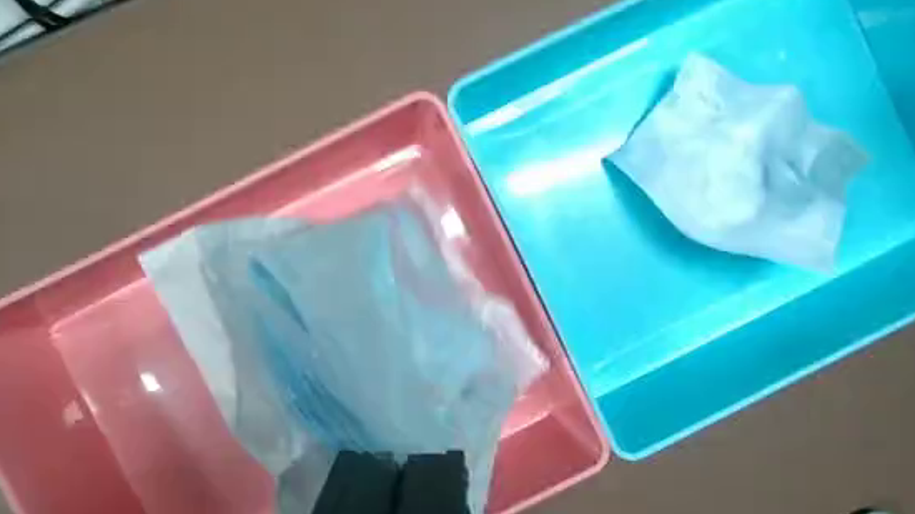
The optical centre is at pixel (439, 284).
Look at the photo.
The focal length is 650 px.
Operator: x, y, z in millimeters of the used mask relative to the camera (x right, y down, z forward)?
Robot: 210, -87, 455
